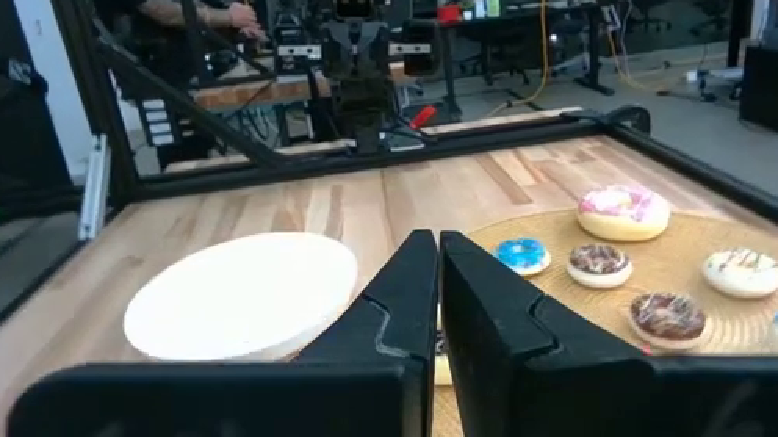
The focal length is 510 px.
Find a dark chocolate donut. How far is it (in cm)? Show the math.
Position in the image: (595, 259)
Edges: (570, 259), (628, 259)
Span in pixels = 628 − 570 = 58 px
Real span ≈ 4.5 cm
Distance from the camera = focal length × real span / span in pixels = 510 × 4.5 / 58 = 39.6 cm
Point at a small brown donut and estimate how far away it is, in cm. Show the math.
Position in the image: (669, 320)
Edges: (631, 321), (705, 321)
Span in pixels = 705 − 631 = 74 px
Real span ≈ 4.7 cm
Distance from the camera = focal length × real span / span in pixels = 510 × 4.7 / 74 = 32.4 cm
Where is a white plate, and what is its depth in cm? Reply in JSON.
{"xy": [240, 304], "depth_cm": 44.8}
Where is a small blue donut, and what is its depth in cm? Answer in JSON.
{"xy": [522, 252], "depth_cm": 45.1}
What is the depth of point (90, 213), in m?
0.67
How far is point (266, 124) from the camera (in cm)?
179.6
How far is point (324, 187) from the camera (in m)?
0.72
